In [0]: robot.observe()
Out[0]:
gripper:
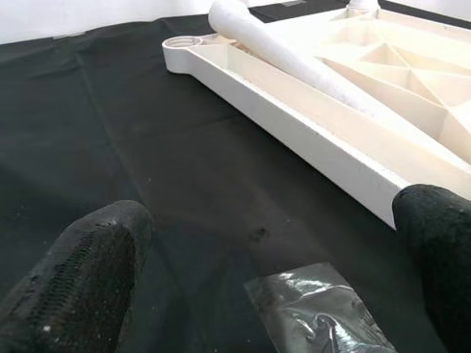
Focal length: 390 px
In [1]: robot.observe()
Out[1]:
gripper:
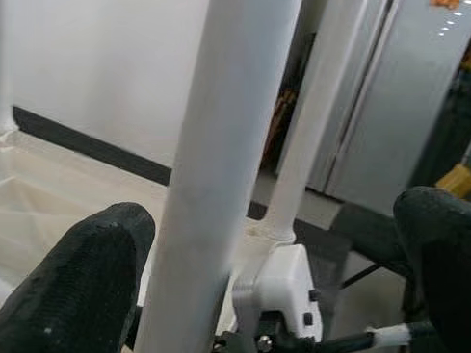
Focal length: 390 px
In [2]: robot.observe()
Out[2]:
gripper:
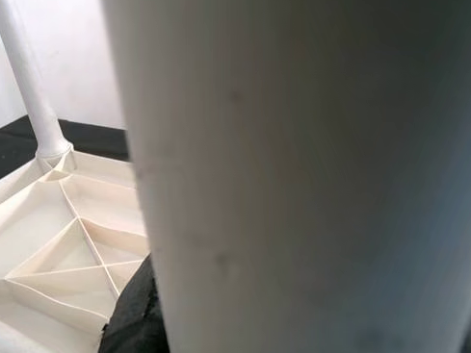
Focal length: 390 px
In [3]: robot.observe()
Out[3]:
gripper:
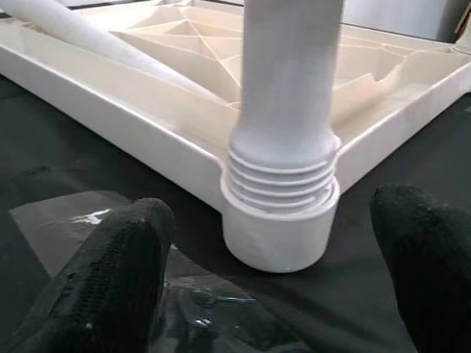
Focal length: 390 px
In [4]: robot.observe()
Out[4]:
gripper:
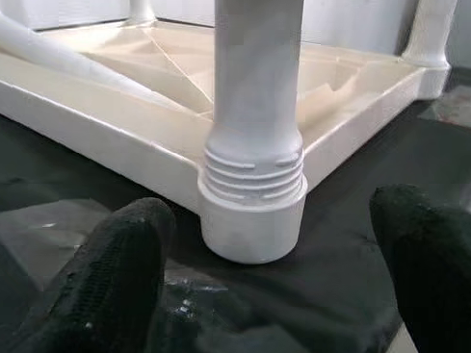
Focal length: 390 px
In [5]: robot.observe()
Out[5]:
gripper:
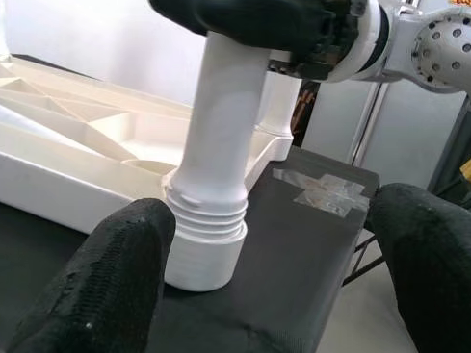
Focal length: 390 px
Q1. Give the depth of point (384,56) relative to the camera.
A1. 11.0 inches from the camera.

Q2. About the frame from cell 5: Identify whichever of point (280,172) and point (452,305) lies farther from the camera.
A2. Point (280,172) is the farther one.

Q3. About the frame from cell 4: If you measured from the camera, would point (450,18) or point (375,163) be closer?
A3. Closer: point (375,163)

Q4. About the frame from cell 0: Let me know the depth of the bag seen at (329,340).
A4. Looks like 7.9 inches.

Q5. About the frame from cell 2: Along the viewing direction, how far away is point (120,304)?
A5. Depth: 2.9 inches.

